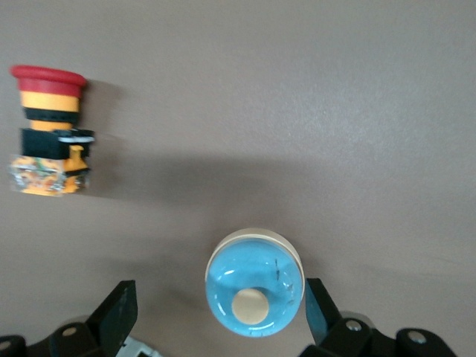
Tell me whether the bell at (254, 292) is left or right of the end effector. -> Right
